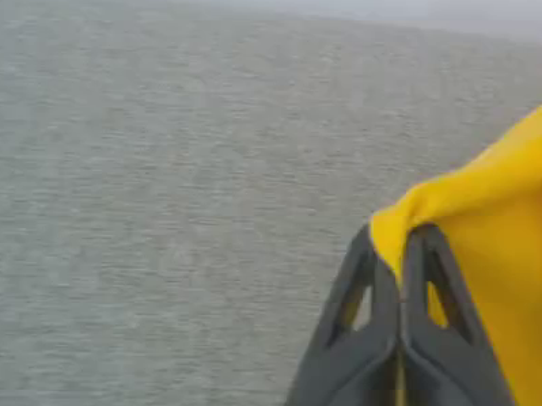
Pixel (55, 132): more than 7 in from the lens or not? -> yes
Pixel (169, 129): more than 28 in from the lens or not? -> no
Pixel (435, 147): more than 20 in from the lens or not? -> no
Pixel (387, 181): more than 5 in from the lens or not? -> yes
